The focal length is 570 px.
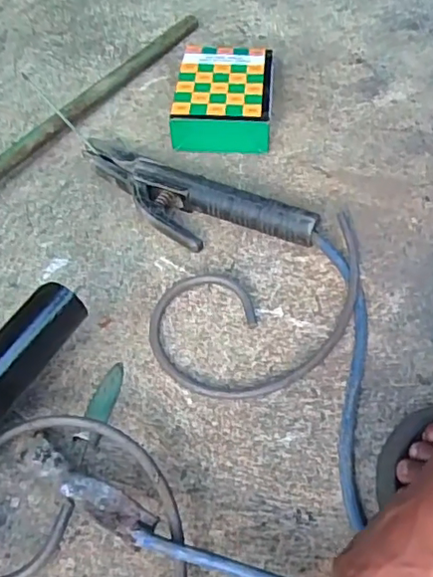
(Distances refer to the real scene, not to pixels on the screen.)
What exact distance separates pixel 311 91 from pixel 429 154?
0.180 metres

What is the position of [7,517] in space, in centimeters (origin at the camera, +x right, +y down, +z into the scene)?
(-15.4, 16.9, 43.6)

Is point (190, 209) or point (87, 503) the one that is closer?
point (87, 503)

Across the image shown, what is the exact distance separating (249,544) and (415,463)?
13.1cm

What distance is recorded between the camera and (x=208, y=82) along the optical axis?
667 mm

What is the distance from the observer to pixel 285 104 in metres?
0.711

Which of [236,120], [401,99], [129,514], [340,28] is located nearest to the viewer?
[129,514]

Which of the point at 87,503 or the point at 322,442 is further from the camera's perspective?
the point at 322,442

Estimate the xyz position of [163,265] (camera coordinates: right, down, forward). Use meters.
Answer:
(-0.052, -0.023, 0.569)

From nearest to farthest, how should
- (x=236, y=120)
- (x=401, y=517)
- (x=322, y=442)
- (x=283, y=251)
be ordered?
(x=401, y=517) < (x=322, y=442) < (x=283, y=251) < (x=236, y=120)

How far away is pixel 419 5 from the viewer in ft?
2.798

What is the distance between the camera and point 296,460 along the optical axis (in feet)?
1.475

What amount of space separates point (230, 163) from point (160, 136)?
9.7 cm

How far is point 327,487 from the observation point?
436mm

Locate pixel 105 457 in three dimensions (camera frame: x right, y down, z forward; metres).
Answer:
(-0.087, 0.132, 0.459)

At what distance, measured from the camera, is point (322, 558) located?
40.9cm

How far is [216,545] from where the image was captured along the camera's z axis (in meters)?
0.417

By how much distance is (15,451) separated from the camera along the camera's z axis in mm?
461

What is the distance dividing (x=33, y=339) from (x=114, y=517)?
0.455ft

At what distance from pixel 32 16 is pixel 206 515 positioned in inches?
30.15

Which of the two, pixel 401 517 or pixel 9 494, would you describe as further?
pixel 9 494

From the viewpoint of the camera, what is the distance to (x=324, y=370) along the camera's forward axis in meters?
0.492

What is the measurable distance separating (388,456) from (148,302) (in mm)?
248
